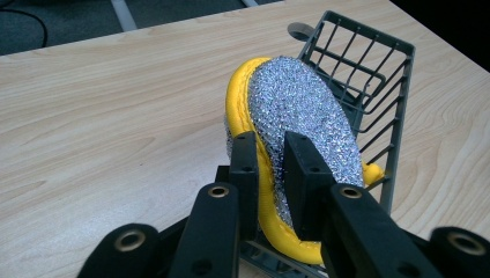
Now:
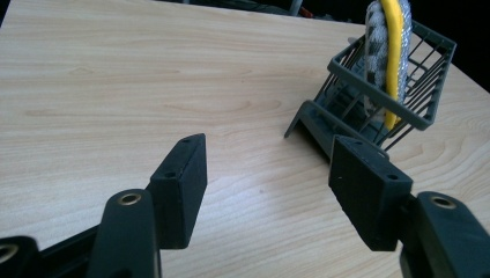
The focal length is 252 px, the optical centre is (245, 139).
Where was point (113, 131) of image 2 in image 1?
out of view
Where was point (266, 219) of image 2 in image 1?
out of view
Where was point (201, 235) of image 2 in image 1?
out of view
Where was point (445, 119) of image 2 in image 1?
[416, 121]
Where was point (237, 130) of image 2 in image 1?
hidden
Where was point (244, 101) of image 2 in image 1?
[144, 200]
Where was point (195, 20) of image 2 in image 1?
[70, 71]
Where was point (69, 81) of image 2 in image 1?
out of view
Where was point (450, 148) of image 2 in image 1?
[424, 169]
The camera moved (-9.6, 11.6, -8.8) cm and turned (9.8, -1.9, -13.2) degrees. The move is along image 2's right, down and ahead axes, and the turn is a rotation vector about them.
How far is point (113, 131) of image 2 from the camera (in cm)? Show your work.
Match in image 1: out of view, so can't triangulate
Depth by eye ≈ 23.0 cm
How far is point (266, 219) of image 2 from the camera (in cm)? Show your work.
Match in image 1: out of view, so can't triangulate
Depth by eye ≈ 21.6 cm
